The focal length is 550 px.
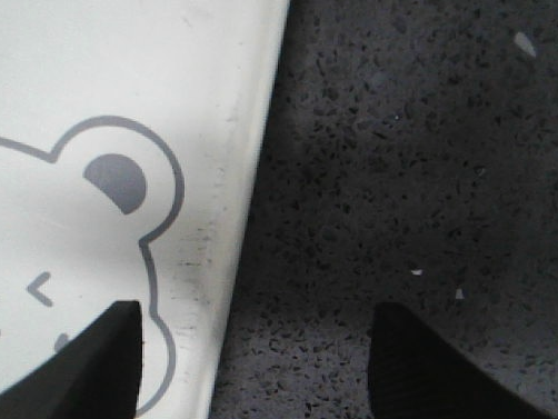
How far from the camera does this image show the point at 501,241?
151mm

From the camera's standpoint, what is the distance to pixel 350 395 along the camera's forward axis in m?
0.163

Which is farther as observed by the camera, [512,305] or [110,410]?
[512,305]

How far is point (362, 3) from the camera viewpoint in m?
0.134

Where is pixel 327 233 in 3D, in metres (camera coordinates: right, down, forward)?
(0.013, 0.007, 0.151)

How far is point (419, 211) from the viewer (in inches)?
5.88

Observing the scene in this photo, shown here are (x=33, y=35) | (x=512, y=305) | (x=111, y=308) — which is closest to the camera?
(x=111, y=308)

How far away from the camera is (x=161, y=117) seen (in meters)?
0.139

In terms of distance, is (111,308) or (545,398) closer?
(111,308)

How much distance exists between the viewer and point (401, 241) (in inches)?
5.98

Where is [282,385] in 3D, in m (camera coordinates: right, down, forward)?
(0.001, 0.051, 0.162)

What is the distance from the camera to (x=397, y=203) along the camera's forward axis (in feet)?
0.489

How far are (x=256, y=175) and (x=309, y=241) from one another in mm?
24

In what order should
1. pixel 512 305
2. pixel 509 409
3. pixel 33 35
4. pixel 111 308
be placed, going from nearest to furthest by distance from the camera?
1. pixel 509 409
2. pixel 111 308
3. pixel 33 35
4. pixel 512 305

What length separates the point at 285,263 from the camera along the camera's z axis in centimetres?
15.3

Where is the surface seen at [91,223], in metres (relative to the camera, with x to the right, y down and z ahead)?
(-0.049, 0.004, 0.146)

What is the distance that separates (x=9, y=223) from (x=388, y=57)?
106mm

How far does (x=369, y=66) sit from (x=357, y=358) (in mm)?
81

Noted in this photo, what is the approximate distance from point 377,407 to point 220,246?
0.185ft

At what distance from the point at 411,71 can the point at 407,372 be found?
0.248ft

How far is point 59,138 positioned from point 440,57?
97 mm

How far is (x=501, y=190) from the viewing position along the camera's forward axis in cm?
14.8

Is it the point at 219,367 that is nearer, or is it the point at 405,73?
the point at 405,73
